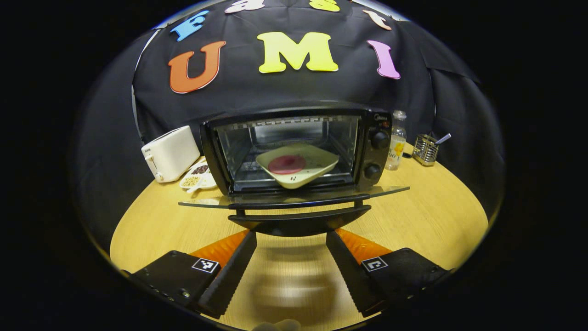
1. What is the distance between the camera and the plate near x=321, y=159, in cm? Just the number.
28.5
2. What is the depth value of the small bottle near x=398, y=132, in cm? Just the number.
28.7
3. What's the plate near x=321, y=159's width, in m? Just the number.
0.134
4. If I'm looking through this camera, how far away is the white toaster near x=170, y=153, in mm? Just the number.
327
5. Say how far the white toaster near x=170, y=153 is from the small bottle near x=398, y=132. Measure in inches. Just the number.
25.1
